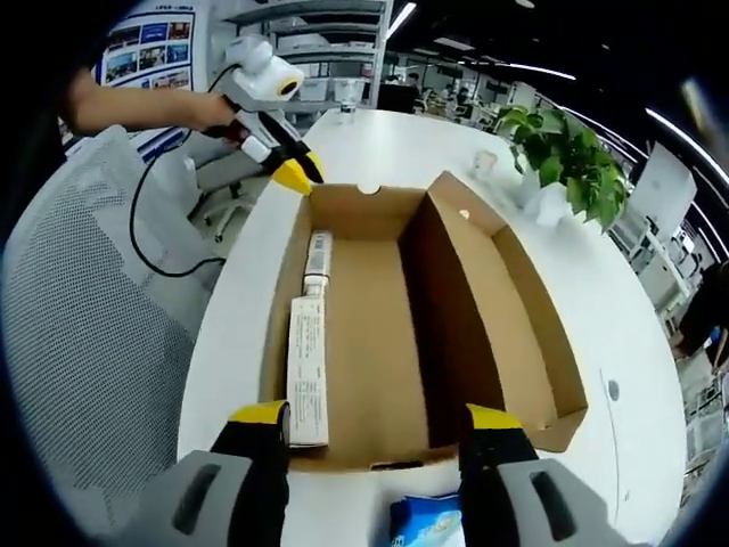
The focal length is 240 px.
Estimate the camera's range to the open cardboard shoe box at pixel column 366, row 309. (in mm) Return JSON.
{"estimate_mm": 270}
Estimate the true distance between the open cardboard shoe box at pixel column 366, row 309 and the small white cup at pixel column 486, row 164. (in mm) Return JSON.
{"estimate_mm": 564}
What depth would a depth sensor at the camera report for the small white cup at pixel column 486, row 164 (mm)? Return JSON.
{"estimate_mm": 544}
What's the range from the camera to the surface at column 527, row 429 (mm)? Return JSON.
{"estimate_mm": 134}
Which of these is closer to the viewer: the surface at column 458, row 137 or the surface at column 507, row 186? Return JSON.
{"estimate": "surface at column 507, row 186"}
